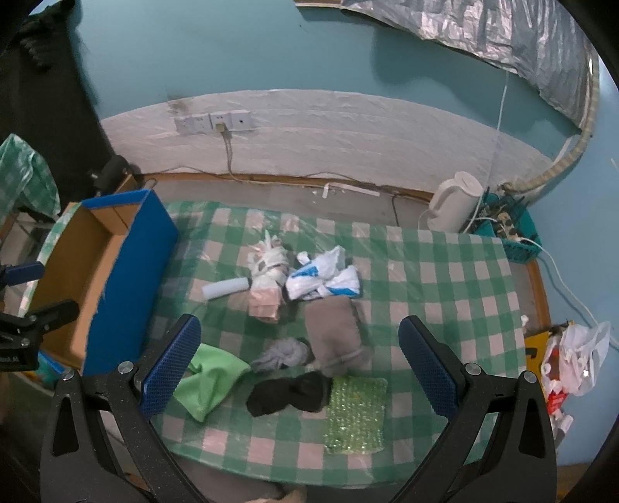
### Tell me how far it is between the wall socket strip at [215, 122] and the white kettle at [455, 205]. Report lengths in m. No need to be exact.
Roughly 0.93 m

### Who is nearer to the camera, the green cloth at [209, 381] or the white kettle at [455, 205]?
The green cloth

### What's the z-distance of the wall socket strip at [215, 122] from the camera? Report lengths in m. No need to be exact.
Roughly 0.78 m

